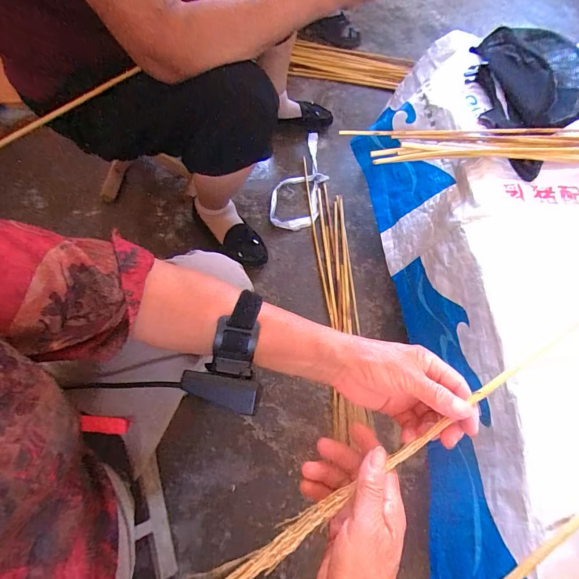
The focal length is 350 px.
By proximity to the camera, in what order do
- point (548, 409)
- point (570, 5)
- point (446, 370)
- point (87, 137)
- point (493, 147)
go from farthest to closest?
point (570, 5) > point (87, 137) > point (493, 147) > point (548, 409) > point (446, 370)

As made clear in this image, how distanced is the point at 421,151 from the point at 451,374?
1.287ft

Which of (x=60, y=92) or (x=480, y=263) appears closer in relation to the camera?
(x=480, y=263)

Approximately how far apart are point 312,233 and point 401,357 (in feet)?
2.008

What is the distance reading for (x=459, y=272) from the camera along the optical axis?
20.52 inches

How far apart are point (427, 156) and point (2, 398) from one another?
58.7 centimetres

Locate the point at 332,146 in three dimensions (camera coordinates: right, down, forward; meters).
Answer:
(0.130, -0.424, 1.006)

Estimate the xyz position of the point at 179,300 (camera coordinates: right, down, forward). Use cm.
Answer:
(-9.2, 0.8, 30.8)

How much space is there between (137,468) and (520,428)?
44.4 centimetres

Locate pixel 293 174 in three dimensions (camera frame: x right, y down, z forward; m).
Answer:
(0.014, -0.329, 0.983)

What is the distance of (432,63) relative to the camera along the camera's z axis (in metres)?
0.772

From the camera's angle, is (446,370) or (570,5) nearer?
(446,370)

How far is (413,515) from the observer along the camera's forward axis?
2.028 ft

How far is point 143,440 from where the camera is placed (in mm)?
423

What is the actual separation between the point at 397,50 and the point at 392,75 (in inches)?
4.97

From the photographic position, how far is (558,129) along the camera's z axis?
550mm

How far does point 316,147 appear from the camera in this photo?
1006mm

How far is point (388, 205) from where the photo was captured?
709 mm

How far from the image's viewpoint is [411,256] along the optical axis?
0.635 m

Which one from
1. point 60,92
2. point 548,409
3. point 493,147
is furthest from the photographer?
point 60,92

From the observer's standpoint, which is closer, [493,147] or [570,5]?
[493,147]

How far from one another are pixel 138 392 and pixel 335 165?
0.813 metres

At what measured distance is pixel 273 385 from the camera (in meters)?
0.725
